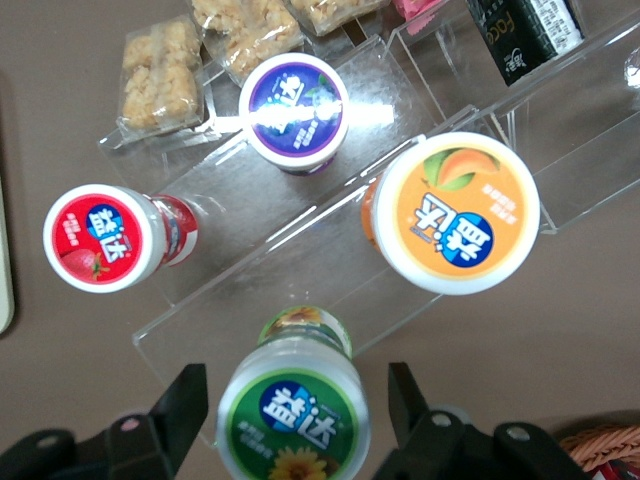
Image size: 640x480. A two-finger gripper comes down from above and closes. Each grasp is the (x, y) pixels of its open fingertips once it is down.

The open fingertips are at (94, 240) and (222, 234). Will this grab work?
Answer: No

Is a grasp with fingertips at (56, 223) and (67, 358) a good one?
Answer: No

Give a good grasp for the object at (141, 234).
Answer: [[120, 170], [134, 301]]

